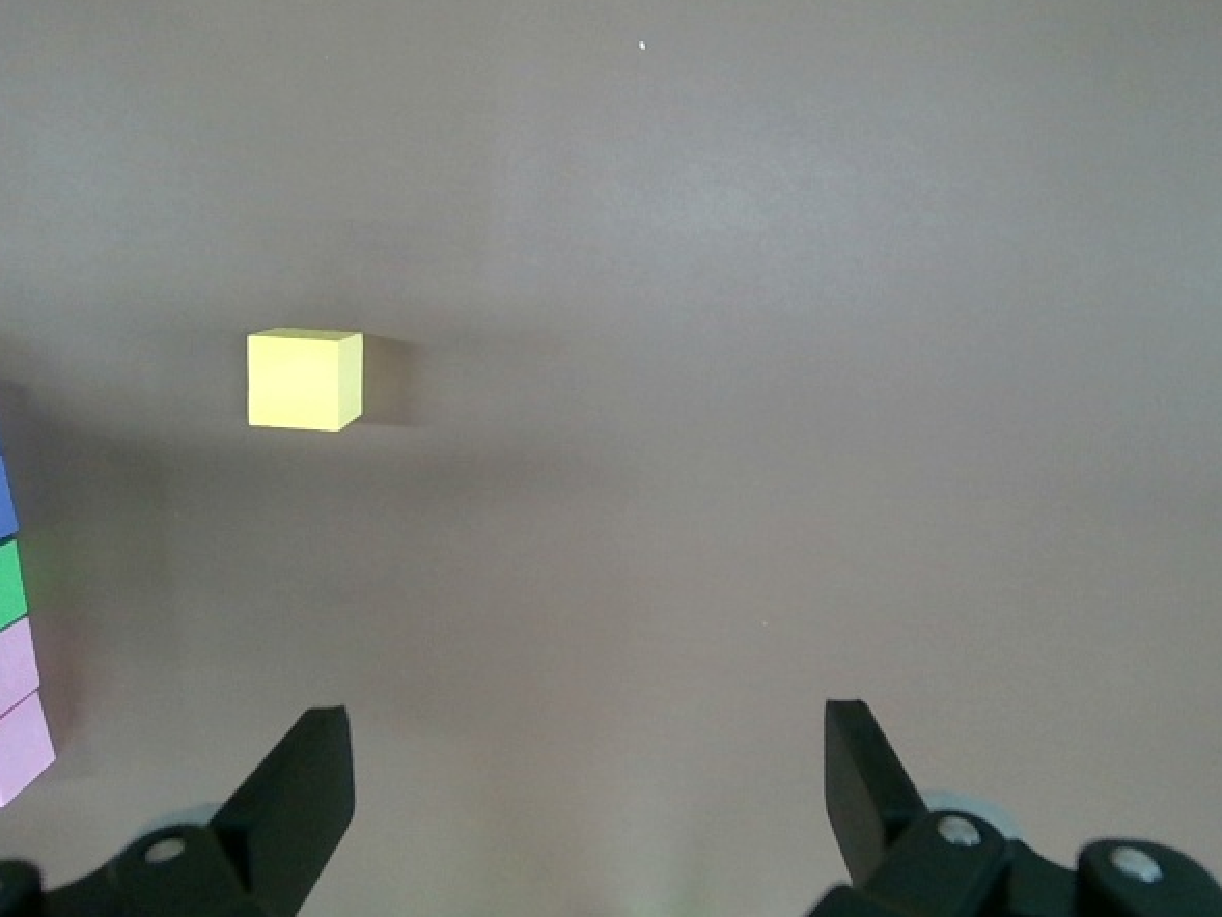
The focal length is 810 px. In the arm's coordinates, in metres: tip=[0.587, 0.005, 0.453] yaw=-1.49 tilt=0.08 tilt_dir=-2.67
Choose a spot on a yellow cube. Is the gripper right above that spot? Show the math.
Yellow cube: at (308, 374)
Where the gripper would land: (603, 391)
Gap right in the image ≈ -0.198 m
Gap up in the image ≈ 0.025 m
Image right, in the arm's axes = (cos(yaw), sin(yaw)) = (cos(-1.49), sin(-1.49)) = (0.081, -0.997)
Image up, in the arm's axes = (-sin(yaw), cos(yaw)) = (0.997, 0.081)
Move = gap right × image right + gap up × image up = -0.198 × (0.081, -0.997) + 0.025 × (0.997, 0.081) = (0.009, 0.199) m
Target = tip + move = (0.587, 0.005) + (0.009, 0.199) = (0.596, 0.204) m
Length of the move = √(0.009² + 0.199²) = 0.199 m
Lined up (within 0.02 m)? 0.199 ≥ 0.02, so no
